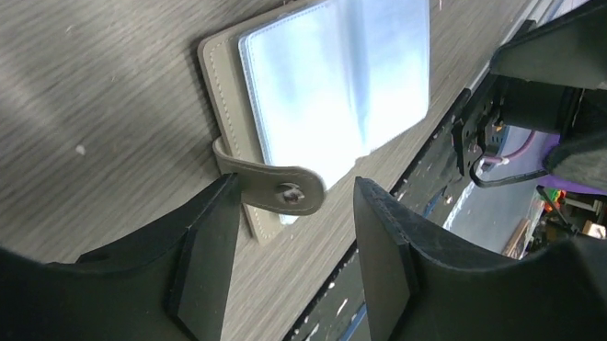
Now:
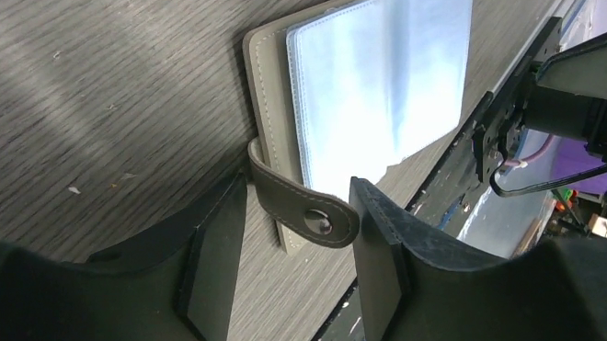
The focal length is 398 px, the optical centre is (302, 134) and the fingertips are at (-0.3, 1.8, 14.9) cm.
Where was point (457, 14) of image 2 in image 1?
[413, 11]
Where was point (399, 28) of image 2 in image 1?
[355, 27]
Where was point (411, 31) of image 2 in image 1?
[367, 30]
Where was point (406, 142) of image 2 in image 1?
[374, 133]
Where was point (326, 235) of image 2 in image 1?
[298, 205]
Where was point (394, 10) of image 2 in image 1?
[347, 11]
